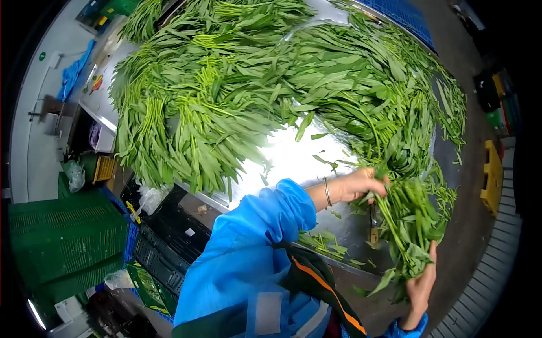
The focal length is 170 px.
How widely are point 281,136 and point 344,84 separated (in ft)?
0.769

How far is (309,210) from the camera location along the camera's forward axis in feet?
0.996

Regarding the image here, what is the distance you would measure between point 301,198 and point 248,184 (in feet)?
0.793

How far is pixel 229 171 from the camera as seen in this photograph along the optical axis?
50.6 cm

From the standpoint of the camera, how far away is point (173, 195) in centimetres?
117.7

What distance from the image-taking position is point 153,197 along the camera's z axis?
1.257m

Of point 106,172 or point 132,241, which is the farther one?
point 106,172

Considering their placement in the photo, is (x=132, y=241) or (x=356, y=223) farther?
(x=132, y=241)

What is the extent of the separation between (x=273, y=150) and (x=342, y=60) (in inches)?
13.24

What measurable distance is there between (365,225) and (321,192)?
0.279 meters

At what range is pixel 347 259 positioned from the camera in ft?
1.571

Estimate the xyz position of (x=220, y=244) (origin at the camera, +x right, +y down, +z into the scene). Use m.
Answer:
(-0.058, 0.101, 0.229)

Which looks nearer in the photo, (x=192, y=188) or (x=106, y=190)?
(x=192, y=188)

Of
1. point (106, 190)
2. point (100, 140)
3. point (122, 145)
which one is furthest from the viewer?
point (106, 190)

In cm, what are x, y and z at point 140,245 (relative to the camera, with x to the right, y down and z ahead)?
(-92.0, 54.4, 101.0)

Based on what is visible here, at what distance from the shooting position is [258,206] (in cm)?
30.5

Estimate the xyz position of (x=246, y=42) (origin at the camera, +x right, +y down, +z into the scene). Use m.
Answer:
(-0.048, -0.447, 0.463)

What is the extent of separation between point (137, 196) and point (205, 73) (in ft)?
5.267

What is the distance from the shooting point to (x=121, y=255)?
1.628 m

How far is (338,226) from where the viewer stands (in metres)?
0.490

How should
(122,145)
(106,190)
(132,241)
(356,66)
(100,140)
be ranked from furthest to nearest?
(106,190) > (132,241) > (100,140) > (122,145) > (356,66)

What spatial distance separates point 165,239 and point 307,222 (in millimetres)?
1010

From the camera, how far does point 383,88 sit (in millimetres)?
304
